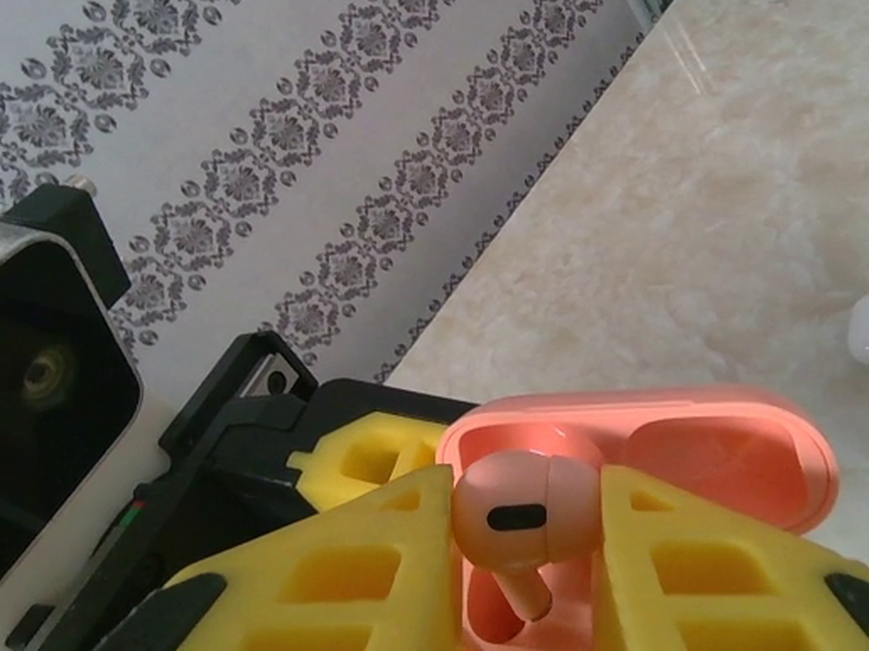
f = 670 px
Is the breadth of the tiny salmon-red plastic earbud smaller than 0.7 centimetres? Yes or no?
Answer:
no
How far back from the lens is the tiny salmon-red plastic earbud (cm)? Just the number.
Answer:
8.2
